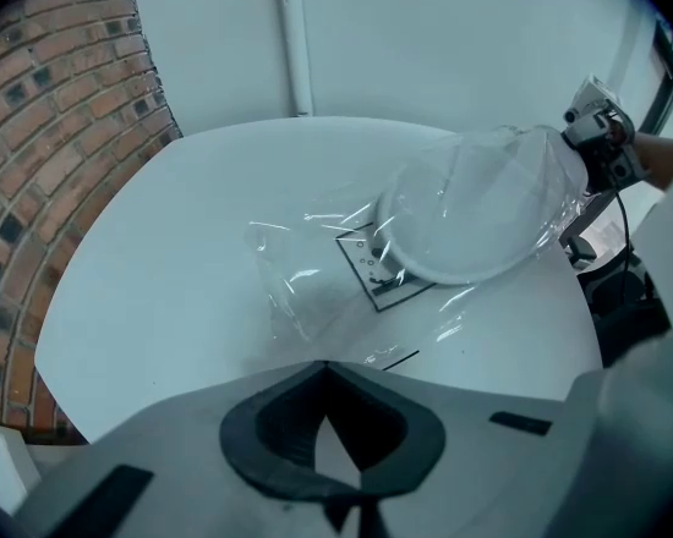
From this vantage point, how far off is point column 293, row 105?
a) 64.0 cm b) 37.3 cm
b
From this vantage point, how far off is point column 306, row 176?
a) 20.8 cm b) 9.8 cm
a
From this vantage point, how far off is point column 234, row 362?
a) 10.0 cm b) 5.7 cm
a
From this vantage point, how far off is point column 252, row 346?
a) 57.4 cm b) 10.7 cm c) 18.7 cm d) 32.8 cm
b
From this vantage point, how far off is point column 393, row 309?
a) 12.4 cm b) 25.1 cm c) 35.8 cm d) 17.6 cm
a
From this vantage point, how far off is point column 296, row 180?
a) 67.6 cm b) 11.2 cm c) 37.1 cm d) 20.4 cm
d
